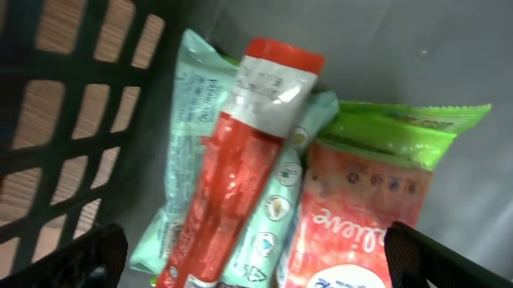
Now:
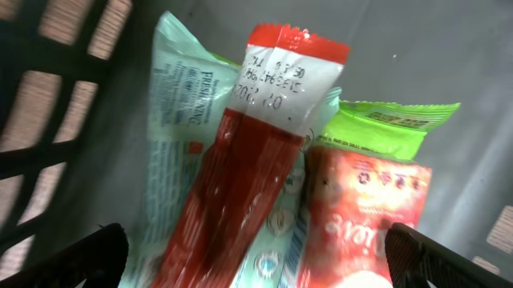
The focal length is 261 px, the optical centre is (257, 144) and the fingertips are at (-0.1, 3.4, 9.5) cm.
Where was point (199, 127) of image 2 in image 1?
[206, 124]
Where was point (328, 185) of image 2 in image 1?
[317, 181]
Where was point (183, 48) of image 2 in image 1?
[202, 57]
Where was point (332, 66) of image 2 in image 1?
[307, 76]
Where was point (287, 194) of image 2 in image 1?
[283, 185]
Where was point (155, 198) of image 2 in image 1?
[174, 178]
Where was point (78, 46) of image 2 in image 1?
[122, 62]
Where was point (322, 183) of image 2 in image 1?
[312, 179]
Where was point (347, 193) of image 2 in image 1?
[335, 190]
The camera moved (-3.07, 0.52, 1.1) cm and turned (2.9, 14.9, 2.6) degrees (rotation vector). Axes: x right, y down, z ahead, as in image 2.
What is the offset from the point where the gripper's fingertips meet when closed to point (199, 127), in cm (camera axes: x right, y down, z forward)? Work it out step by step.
Same point in image 1: (206, 124)
Lens distortion: small
Without the rotation = (206, 124) rotated by (-2.9, -14.9, -2.6) degrees = (130, 140)
Parallax in x = 130 - 199 = -69 px
Pixels from centre = 130 - 257 = -127 px
Depth = (focal length * move right - pixels from centre * move ahead) / parallax = (261 * (-3.07) - (-127) * 1.1) / (-69) = (-801.27 - (-139.7)) / (-69) = -661.57 / (-69) = 9.6 cm
Right of the camera = (x - centre x) * depth / focal length = (199 - 257) * 9.6 / 261 = -2.1 cm
Down from the camera = (y - centre y) * depth / focal length = (127 - 144) * 9.6 / 261 = -0.6 cm
From the fingertips = (right, down, depth) - fingertips = (-2.1, -0.6, 9.6) - (-0.1, 3.4, 9.5) = (-2.0, -4.0, 0.1) cm
Between the fingers? no
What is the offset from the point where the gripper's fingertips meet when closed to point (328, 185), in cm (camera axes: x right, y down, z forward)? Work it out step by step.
Same point in image 1: (317, 181)
Lens distortion: small
Without the rotation = (317, 181) rotated by (-2.9, -14.9, -2.6) degrees = (250, 192)
Parallax in x = 250 - 328 = -78 px
Pixels from centre = 250 - 257 = -7 px
Depth = (focal length * move right - pixels from centre * move ahead) / parallax = (261 * (-3.07) - (-7) * 1.1) / (-78) = (-801.27 - (-7.7)) / (-78) = -793.57 / (-78) = 10.2 cm
Right of the camera = (x - centre x) * depth / focal length = (328 - 257) * 10.2 / 261 = 2.8 cm
Down from the camera = (y - centre y) * depth / focal length = (185 - 144) * 10.2 / 261 = 1.6 cm
From the fingertips = (right, down, depth) - fingertips = (2.8, 1.6, 10.2) - (-0.1, 3.4, 9.5) = (2.9, -1.8, 0.7) cm
Between the fingers? maybe
